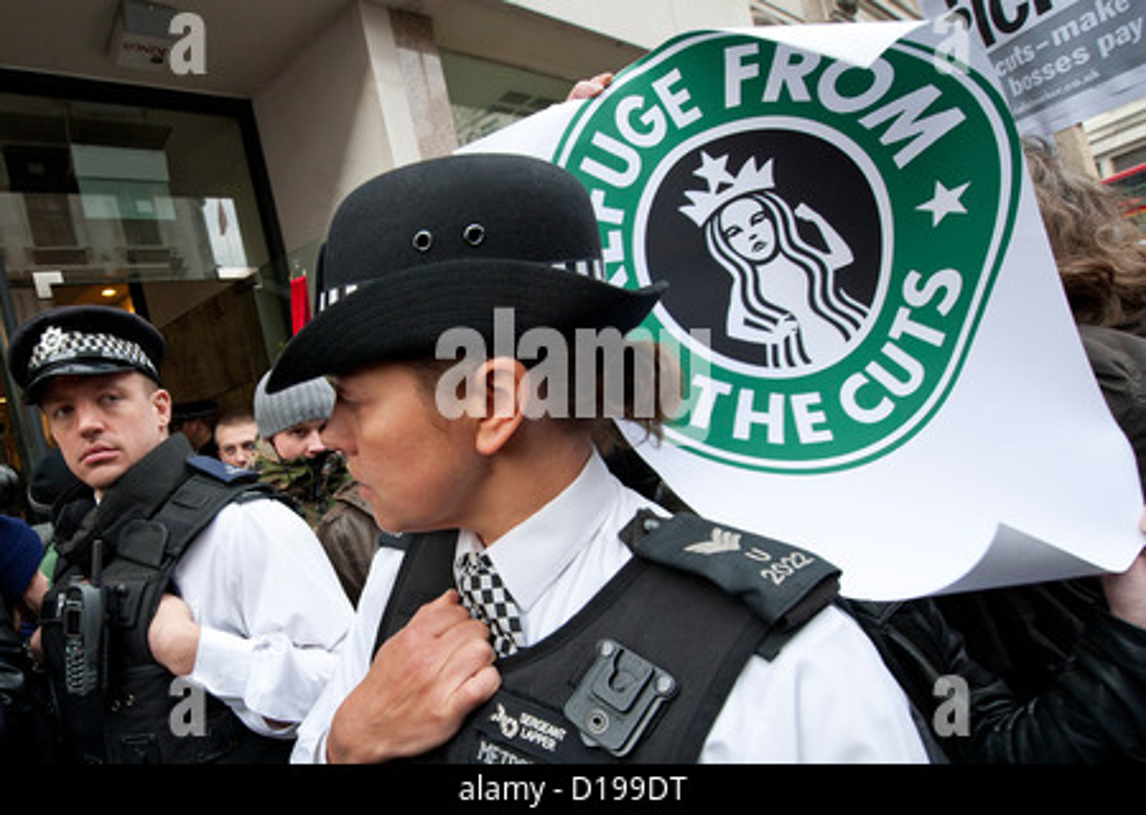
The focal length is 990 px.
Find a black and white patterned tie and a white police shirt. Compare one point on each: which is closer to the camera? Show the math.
Black and white patterned tie: at (490, 602), depth ≈ 87.9 cm
White police shirt: at (765, 696), depth ≈ 74.7 cm
Compare the depths: 74.7 < 87.9
Closer: white police shirt
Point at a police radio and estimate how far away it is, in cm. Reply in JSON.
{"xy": [85, 632], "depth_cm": 125.9}
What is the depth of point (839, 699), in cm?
74.4
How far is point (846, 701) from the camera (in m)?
0.743
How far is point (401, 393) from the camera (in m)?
0.844
